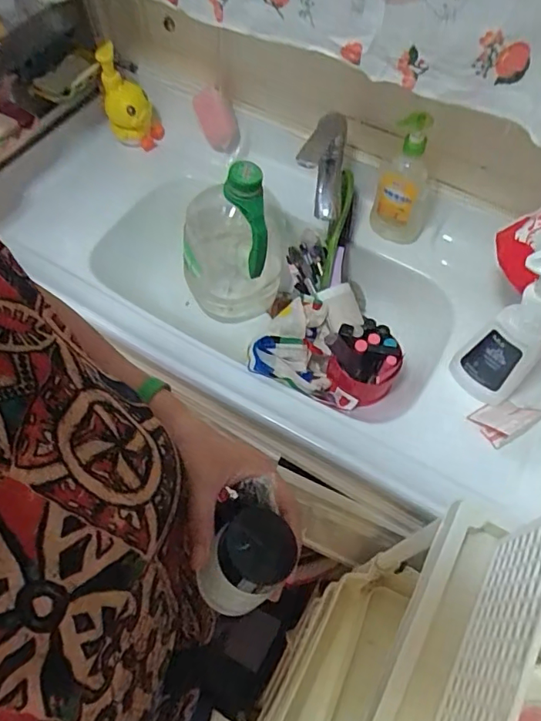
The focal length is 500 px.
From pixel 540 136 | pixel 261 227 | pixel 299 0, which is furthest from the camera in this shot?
pixel 261 227

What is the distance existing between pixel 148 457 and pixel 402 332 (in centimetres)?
65.5

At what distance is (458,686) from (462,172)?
67.3 cm

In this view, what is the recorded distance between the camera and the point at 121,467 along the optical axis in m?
0.289

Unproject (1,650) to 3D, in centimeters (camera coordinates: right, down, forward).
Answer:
(-11.9, 12.8, 22.2)

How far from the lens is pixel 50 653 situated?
9.74 inches

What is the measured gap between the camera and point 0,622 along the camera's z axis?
22.1 cm

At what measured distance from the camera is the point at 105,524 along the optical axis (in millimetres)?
273

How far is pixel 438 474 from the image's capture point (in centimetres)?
64.0

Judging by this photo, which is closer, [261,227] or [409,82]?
[409,82]

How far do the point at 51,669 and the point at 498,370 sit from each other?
56.3 centimetres

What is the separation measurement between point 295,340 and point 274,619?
80.8cm

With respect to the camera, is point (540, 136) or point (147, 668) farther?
point (540, 136)

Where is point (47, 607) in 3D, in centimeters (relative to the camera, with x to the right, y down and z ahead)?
(-10.8, 12.0, 24.3)

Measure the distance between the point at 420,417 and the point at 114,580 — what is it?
0.505 meters

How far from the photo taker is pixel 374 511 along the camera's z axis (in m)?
0.745

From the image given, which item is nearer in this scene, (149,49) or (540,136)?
(540,136)

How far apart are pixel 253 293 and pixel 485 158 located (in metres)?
0.401

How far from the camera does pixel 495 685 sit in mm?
238

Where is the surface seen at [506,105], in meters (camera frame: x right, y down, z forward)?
(0.244, -0.264, 0.518)

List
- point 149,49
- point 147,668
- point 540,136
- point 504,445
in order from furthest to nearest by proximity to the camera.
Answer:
point 149,49 → point 504,445 → point 540,136 → point 147,668

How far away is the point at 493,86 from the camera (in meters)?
0.517

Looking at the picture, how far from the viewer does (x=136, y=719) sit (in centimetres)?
31.7
